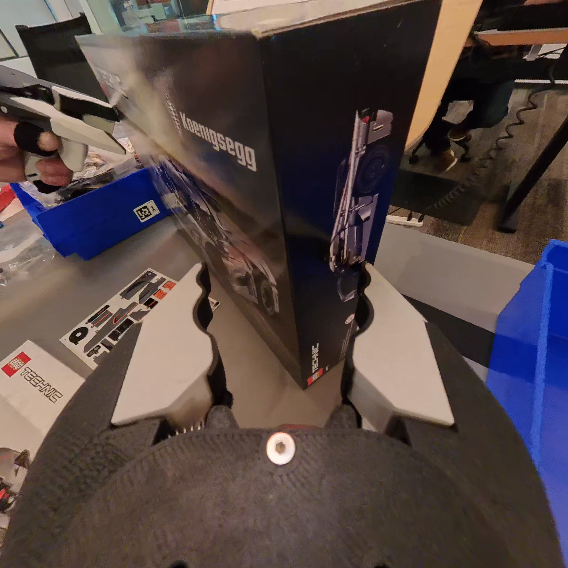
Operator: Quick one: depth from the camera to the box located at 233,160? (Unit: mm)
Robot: 106
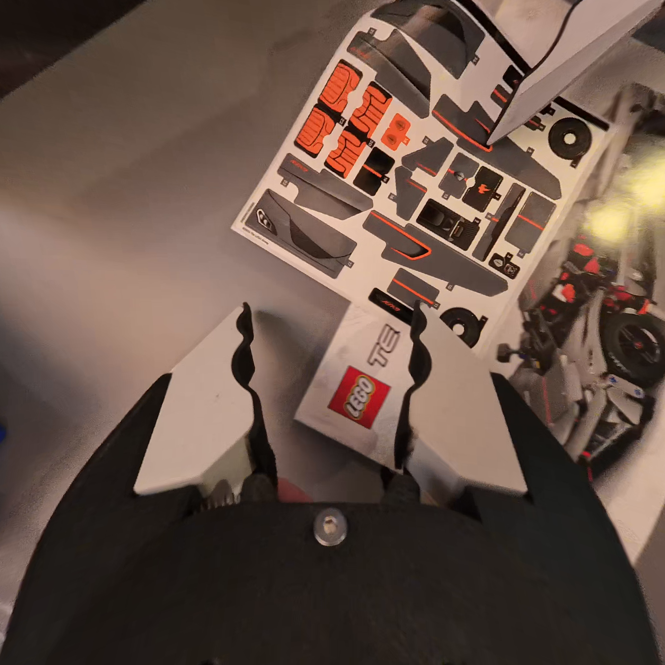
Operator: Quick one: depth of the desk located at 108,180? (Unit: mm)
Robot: 159
